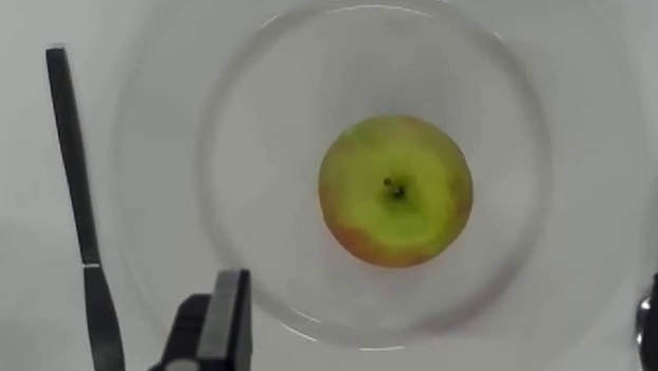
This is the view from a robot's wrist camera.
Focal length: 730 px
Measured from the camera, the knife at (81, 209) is 15 inches away.
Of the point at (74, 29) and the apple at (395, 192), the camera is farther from the point at (74, 29).
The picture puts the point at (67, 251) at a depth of 15 inches.
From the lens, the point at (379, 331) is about 14 inches away.
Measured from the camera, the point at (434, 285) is 14 inches away.
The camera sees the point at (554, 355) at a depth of 14 inches.
